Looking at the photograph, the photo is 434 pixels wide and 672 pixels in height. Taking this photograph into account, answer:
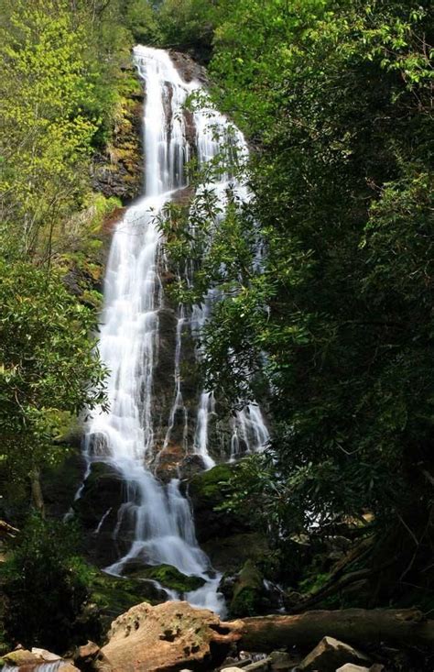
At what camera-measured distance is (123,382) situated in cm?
2422

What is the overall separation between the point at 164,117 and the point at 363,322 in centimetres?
3217

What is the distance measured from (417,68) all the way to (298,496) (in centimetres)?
554

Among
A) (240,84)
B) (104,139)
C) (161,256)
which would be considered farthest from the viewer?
(104,139)

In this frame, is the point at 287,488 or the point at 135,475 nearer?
the point at 287,488

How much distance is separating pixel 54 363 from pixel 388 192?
6570 millimetres

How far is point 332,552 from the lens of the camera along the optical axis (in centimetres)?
1446

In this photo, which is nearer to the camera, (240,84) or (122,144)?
(240,84)

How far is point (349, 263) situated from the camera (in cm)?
845

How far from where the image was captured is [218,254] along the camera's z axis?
10000 millimetres

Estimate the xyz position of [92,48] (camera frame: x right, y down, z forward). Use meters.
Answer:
(-6.16, -14.26, 32.69)

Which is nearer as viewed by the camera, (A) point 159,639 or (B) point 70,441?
(A) point 159,639

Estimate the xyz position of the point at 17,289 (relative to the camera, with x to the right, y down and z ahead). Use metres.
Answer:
(-3.60, -0.85, 11.92)

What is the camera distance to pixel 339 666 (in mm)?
7777

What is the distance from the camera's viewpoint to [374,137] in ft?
28.7

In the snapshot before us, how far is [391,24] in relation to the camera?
332 inches

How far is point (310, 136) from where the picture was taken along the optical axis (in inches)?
395

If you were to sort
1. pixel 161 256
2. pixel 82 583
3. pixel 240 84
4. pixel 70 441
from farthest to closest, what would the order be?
pixel 161 256
pixel 70 441
pixel 240 84
pixel 82 583

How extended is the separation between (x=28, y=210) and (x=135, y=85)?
21.5 m

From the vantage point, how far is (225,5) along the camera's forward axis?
1866 cm

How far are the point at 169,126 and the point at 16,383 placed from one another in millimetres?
28902

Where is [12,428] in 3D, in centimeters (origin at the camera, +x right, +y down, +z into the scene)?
(-343, 155, 1103)

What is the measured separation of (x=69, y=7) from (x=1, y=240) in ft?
70.9
